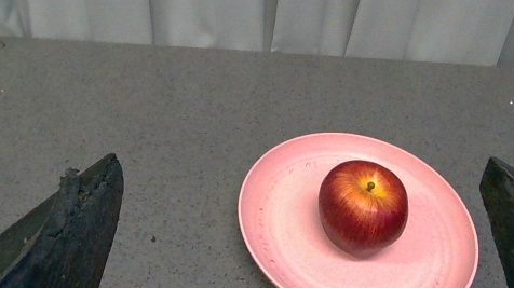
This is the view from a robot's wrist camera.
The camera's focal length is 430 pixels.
1. How far is the apple at (363, 197) from the fingertips, broken down into sideways, up-down and forward-back (inches)? Digits only. Positive means right and up and forward.
[+3.2, -7.7, +7.7]
2. How far laterally do the gripper fingers have to travel to be aligned with the plate at (418, 278) (inches)? Digits only. Use signs: + is right.
+5.3
3. Along the gripper's pointing direction, would the plate at (418, 278) lie beyond a 3 inches advance?
yes
